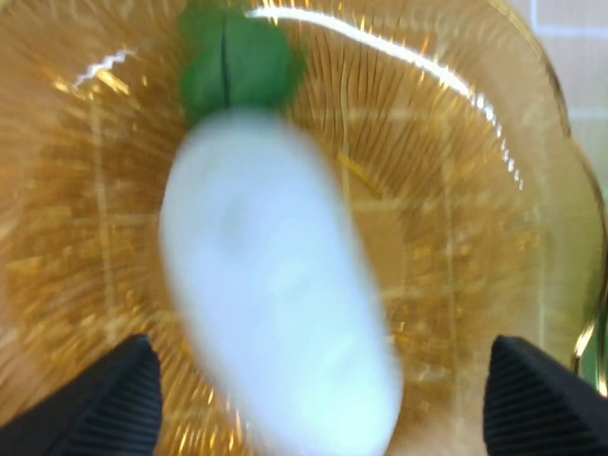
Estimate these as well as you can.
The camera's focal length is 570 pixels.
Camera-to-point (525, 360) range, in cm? The photo places point (525, 360) at a depth of 10.1 centimeters.
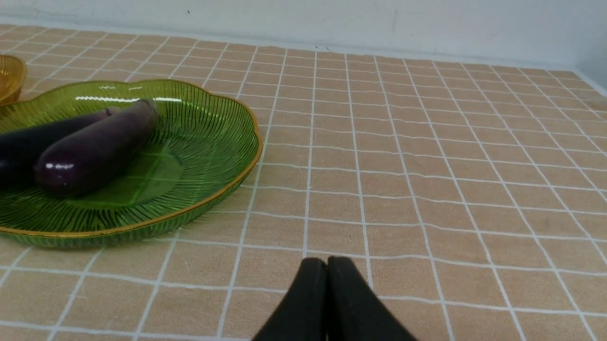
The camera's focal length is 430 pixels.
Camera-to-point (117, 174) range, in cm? The photo places point (117, 174) at a depth of 35.7 centimeters.
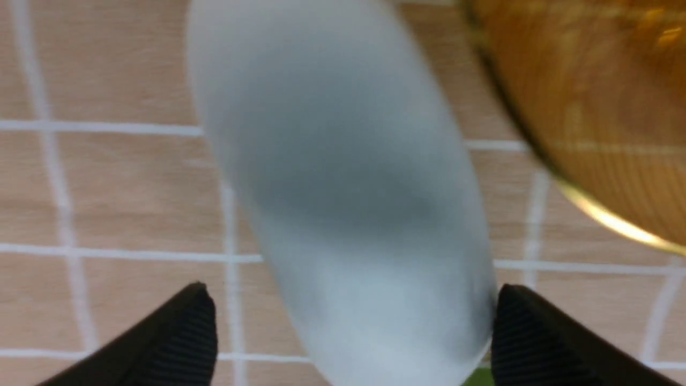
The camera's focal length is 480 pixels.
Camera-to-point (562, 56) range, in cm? The photo places point (562, 56) at a depth of 13.2 centimeters.
